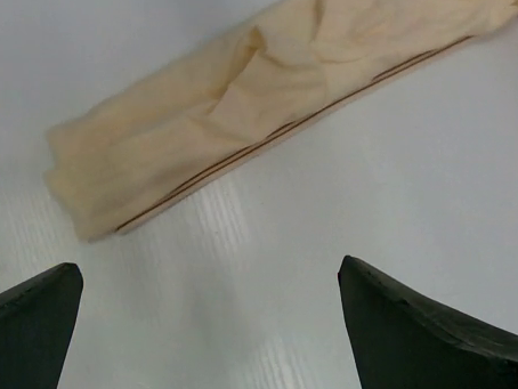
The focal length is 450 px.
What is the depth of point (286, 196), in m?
0.291
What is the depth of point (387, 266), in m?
0.287
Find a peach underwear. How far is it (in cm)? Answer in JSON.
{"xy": [280, 72], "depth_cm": 28.7}
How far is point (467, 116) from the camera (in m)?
0.312
